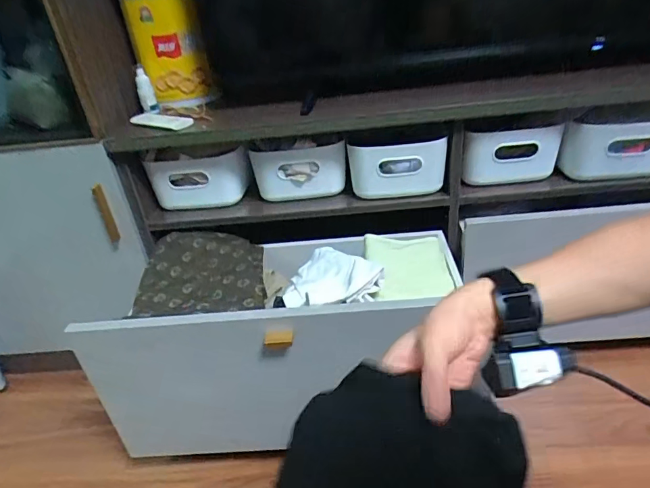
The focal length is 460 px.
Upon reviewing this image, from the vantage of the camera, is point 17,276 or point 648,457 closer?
point 648,457

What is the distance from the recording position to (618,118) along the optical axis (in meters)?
0.82

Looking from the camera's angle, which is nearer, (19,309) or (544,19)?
(544,19)

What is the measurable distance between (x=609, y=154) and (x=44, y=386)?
1.36 m

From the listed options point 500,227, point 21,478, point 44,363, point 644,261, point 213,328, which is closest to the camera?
point 644,261

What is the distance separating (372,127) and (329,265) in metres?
0.26

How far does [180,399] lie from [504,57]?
88.4 centimetres

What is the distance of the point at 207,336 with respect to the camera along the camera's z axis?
68.3cm

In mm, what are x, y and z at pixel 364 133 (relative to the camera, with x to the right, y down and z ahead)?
(73, -203, 842)

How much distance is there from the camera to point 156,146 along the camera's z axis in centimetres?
87.9

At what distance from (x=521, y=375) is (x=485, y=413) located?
0.04 m

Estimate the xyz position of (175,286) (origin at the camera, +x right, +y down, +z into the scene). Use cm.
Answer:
(-27.4, 7.9, 83.7)

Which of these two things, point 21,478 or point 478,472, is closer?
point 478,472

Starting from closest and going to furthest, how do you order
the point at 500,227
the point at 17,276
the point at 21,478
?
1. the point at 500,227
2. the point at 21,478
3. the point at 17,276

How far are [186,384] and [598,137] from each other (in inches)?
33.64

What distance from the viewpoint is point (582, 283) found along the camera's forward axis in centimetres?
37.0

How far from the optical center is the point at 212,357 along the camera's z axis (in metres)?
0.71

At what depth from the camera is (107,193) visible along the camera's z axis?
2.944 ft

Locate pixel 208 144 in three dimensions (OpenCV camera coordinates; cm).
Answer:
(-22.2, -18.9, 87.2)

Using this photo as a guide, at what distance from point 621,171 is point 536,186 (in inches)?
6.05

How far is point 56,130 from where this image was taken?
888 mm

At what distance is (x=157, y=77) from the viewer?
951mm

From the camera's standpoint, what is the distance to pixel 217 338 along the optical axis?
0.68 m
